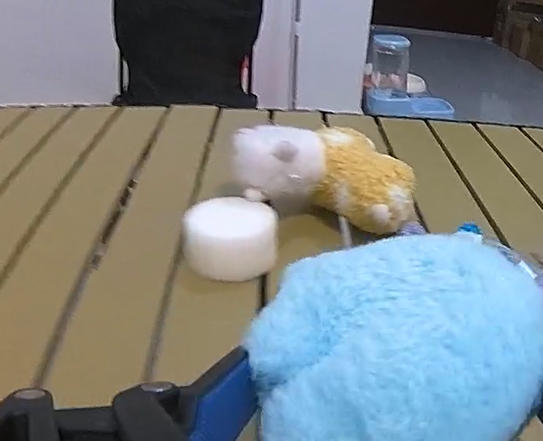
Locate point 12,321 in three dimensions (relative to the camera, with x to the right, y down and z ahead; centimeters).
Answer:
(-16.1, 6.0, 33.0)

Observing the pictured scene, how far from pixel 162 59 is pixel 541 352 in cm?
133.5

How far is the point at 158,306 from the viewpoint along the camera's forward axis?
1.146 feet

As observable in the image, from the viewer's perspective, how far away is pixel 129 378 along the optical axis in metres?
0.295

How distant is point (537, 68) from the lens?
3.291 m

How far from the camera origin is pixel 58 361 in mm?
303

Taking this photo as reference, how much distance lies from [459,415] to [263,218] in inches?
10.91

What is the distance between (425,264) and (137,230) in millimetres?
326

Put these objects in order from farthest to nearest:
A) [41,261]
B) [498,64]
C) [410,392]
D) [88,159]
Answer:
[498,64], [88,159], [41,261], [410,392]

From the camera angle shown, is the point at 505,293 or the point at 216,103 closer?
the point at 505,293

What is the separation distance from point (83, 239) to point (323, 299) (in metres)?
0.320

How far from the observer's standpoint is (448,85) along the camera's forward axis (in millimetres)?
2817

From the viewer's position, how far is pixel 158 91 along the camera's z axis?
4.529 ft

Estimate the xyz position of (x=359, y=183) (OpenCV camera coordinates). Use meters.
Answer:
(0.061, -0.025, 0.400)

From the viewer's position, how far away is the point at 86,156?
0.549 meters

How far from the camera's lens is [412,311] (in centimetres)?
12.3

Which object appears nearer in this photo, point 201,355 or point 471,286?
point 471,286
